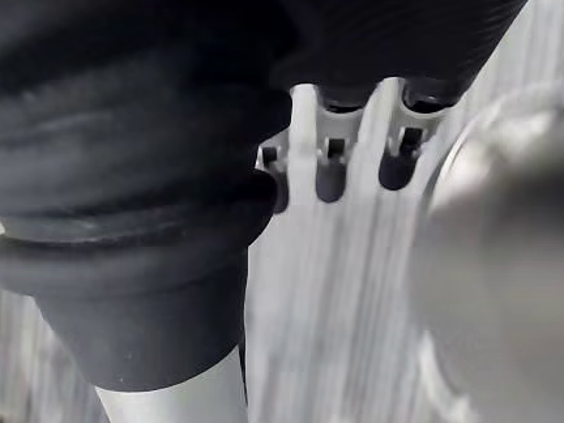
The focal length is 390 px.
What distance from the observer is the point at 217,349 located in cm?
7.6

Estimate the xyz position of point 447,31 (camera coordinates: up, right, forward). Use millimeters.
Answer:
(35, 33, 80)

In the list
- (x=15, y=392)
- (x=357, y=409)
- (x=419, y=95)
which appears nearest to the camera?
(x=419, y=95)

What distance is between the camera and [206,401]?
7.8 cm

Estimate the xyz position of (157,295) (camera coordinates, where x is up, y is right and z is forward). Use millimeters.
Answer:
(-14, -20, 64)

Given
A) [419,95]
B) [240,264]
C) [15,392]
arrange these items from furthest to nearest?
[15,392] → [419,95] → [240,264]

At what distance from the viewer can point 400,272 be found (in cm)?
56.7

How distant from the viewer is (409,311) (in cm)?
55.7

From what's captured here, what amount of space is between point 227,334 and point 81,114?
4.7 centimetres

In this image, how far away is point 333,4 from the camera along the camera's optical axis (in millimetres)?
68

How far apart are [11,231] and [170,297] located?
0.083ft

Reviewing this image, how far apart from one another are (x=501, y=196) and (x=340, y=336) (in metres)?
0.476

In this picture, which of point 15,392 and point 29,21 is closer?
point 29,21

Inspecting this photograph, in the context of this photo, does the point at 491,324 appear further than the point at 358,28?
Yes

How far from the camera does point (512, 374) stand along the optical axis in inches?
4.96

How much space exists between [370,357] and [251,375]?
7.89 inches

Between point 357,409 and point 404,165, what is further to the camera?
point 357,409

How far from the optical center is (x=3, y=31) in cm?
4.3

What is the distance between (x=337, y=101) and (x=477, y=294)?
0.093m

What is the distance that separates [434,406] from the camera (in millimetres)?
538

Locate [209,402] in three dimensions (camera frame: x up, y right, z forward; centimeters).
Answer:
(-3.9, -1.5, 7.8)

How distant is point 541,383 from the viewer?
0.083 metres
